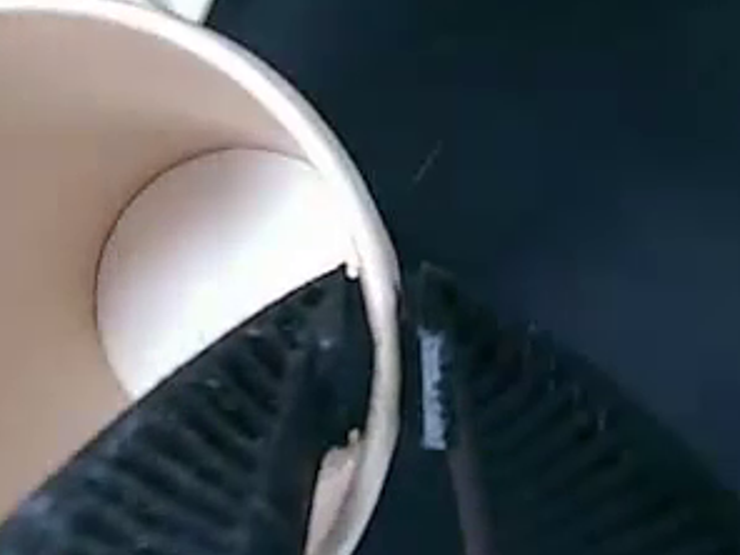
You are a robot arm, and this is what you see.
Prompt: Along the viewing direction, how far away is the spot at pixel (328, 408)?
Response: About 13 centimetres

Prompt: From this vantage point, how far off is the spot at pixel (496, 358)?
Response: About 12 centimetres

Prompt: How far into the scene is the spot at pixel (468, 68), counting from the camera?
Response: About 23 centimetres

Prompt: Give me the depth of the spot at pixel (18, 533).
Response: About 10 centimetres

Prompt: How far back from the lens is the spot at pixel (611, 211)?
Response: About 24 centimetres

